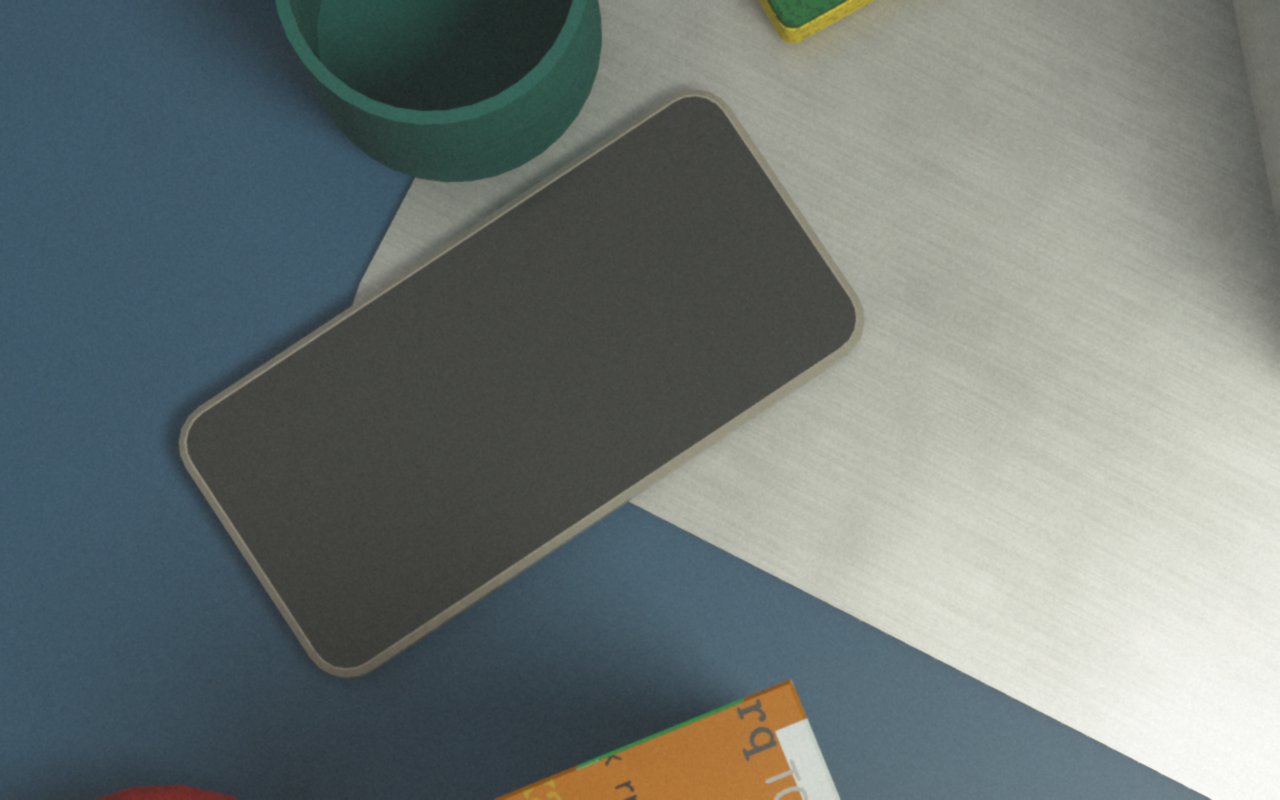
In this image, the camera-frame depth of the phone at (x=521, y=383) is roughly 41.4 inches.
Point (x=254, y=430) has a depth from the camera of 41.5 inches.
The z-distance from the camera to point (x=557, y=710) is 41.5 inches.
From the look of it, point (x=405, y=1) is 42.1 inches from the camera.
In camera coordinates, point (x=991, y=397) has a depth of 41.6 inches.
